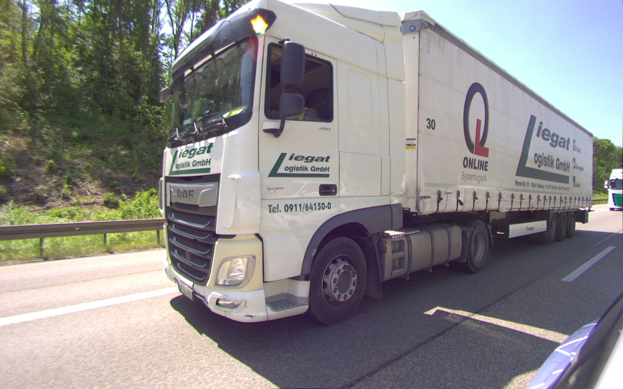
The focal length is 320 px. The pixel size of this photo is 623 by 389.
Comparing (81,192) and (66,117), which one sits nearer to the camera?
(81,192)

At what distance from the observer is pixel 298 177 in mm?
3252

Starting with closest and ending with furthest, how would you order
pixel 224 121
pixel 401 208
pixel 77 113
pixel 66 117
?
pixel 224 121 < pixel 401 208 < pixel 66 117 < pixel 77 113

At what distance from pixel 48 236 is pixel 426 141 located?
27.8 ft

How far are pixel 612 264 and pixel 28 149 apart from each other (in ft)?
91.9

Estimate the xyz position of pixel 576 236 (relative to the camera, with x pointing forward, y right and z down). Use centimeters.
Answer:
(1135, 948, 156)

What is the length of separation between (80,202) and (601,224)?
26.1 meters

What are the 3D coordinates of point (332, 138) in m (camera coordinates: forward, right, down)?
(3.56, 0.28, -0.56)

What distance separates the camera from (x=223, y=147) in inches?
142

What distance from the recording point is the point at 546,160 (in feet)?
28.4

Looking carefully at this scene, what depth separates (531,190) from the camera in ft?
26.6

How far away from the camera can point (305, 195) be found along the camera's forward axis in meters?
3.33

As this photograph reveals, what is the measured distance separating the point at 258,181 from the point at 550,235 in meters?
10.1

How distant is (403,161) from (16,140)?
2655cm

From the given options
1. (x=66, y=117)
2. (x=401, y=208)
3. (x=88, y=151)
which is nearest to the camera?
(x=401, y=208)

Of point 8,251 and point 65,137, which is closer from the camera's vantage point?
point 8,251

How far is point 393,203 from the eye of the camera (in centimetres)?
430

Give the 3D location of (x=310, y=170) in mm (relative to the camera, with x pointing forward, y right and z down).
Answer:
(3304, 29, -197)

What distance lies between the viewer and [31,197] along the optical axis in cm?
1593

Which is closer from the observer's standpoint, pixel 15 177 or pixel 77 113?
pixel 15 177

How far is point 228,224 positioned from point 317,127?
140 cm

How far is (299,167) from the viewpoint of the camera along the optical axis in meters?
3.22

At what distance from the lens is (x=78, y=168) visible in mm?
20148
